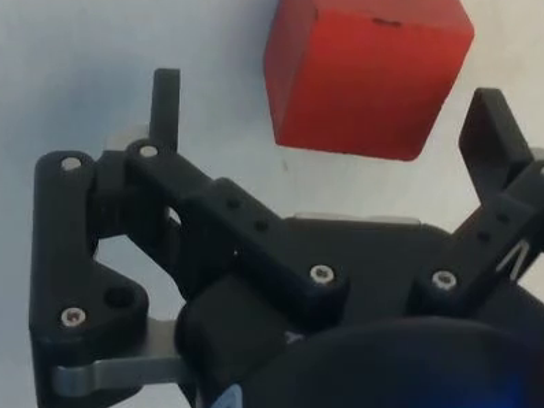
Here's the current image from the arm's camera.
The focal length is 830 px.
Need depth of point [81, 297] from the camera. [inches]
It's about 5.6 inches away.
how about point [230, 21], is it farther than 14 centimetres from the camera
yep
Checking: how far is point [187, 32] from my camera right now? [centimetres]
Its depth is about 29.2 centimetres.
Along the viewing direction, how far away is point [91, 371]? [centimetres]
It's roughly 14.1 centimetres from the lens.
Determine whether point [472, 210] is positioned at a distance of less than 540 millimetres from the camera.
yep
